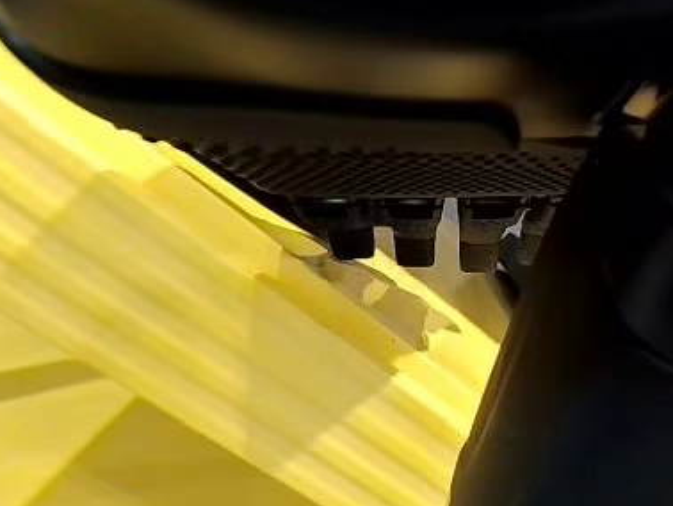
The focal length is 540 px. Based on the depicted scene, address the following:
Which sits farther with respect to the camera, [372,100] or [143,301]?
[143,301]

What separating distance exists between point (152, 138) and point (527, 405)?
0.063 metres

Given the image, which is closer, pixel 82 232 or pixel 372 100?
pixel 372 100

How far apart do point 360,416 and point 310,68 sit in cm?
8.0

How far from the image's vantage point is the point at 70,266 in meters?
0.122

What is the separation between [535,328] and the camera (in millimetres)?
70

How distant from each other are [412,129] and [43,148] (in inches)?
3.39

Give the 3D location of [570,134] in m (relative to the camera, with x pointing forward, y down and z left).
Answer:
(0.064, -0.015, -0.029)

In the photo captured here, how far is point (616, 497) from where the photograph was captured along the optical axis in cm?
6.6

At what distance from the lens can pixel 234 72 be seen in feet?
0.215

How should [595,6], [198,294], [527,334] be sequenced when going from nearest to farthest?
[595,6], [527,334], [198,294]

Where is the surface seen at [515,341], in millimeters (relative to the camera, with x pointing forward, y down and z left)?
(74, 13, -26)

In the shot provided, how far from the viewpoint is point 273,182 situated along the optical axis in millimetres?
97

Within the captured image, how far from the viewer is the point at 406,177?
0.289 ft

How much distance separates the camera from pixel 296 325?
0.391ft

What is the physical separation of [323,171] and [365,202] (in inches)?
1.06

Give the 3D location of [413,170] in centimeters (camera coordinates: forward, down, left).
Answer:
(8.5, -1.3, -1.2)

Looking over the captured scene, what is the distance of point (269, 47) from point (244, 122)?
1.2 centimetres

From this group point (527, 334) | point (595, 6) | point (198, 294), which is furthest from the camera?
point (198, 294)

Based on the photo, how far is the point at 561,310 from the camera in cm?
6.7

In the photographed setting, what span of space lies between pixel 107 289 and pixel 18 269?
1.7 cm

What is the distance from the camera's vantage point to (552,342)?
0.068 m

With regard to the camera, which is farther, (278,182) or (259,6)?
(278,182)
